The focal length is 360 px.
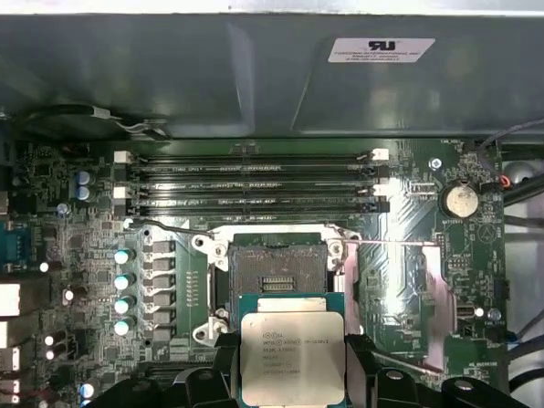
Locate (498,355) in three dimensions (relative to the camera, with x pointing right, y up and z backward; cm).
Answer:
(14.2, -9.5, -22.2)

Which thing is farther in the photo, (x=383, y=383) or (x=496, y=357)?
(x=496, y=357)

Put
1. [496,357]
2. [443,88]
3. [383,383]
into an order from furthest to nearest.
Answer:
[496,357], [443,88], [383,383]

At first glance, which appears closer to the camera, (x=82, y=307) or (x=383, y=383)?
(x=383, y=383)

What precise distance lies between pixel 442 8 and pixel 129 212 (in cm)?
18.0

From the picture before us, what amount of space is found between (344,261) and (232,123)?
0.339 ft

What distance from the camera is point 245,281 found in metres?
0.216

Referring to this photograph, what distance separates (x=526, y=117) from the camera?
187 mm

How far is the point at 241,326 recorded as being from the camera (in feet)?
0.469

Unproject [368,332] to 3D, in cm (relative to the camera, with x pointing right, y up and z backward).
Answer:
(5.9, -7.9, -22.0)

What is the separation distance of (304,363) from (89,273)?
0.479 ft

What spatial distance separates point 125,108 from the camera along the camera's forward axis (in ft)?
0.566

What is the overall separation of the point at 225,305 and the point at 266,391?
0.261 ft

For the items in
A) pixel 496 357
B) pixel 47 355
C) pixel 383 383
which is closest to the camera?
pixel 383 383

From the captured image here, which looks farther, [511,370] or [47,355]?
[511,370]

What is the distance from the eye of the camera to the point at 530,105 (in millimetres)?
164

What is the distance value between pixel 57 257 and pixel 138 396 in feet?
0.510

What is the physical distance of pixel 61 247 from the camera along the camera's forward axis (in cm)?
21.7

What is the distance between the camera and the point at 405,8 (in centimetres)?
7.5

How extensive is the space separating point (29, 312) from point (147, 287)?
6.5 cm

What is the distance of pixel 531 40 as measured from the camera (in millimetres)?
91

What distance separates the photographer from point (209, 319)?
215 millimetres

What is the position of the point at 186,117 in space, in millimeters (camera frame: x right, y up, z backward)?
(-44, 45, -187)
